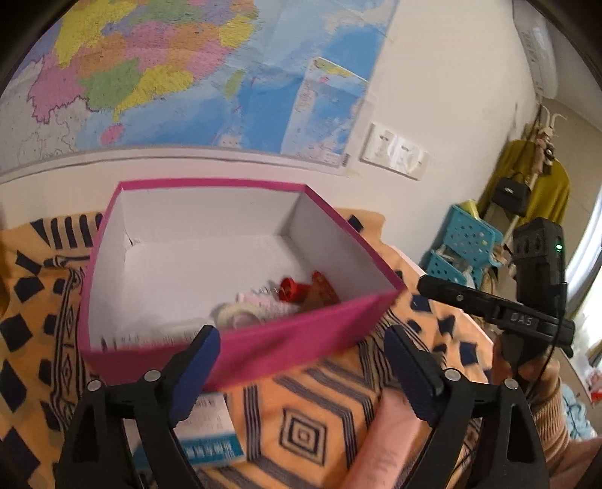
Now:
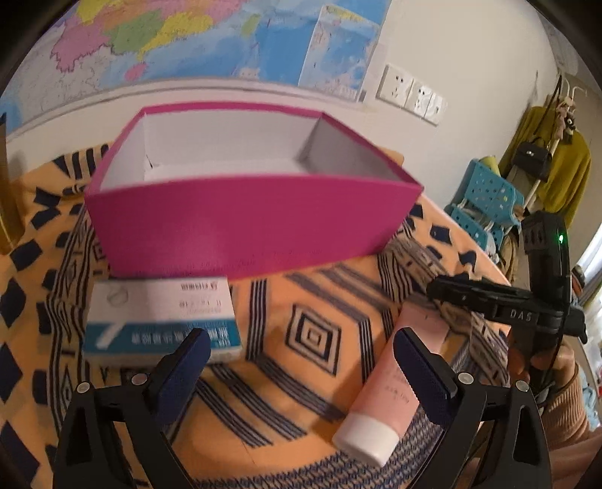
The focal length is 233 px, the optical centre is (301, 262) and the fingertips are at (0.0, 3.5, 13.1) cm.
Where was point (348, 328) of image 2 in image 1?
[333, 424]
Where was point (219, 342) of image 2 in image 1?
[224, 454]
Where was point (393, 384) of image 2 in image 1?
[372, 473]
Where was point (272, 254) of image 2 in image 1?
[260, 358]
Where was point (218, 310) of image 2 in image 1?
[219, 426]
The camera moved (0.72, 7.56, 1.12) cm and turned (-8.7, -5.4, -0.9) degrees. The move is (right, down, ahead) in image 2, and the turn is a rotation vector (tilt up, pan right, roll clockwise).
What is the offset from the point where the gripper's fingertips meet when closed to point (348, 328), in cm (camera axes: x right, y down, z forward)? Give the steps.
In image 1: (333, 424)
Lens distortion: too large to triangulate
Depth ≈ 20.5 cm
Right of the camera ≈ 4.3 cm
Down from the camera ≈ 6.0 cm
From the fingertips = (right, down, depth) - fingertips = (4.3, 6.0, 20.5) - (0.0, 3.5, 13.1) = (4.3, 2.5, 7.4) cm
Would the fingertips close on that exact spot? no
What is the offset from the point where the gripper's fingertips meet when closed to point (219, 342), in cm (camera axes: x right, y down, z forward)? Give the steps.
In image 1: (224, 454)
Lens distortion: too large to triangulate
Depth ≈ 14.7 cm
Right of the camera ≈ -5.7 cm
Down from the camera ≈ 5.5 cm
From the fingertips = (right, down, depth) - fingertips = (-5.7, 5.5, 14.7) - (0.0, 3.5, 13.1) = (-5.7, 2.0, 1.6) cm
Would the fingertips close on that exact spot? no
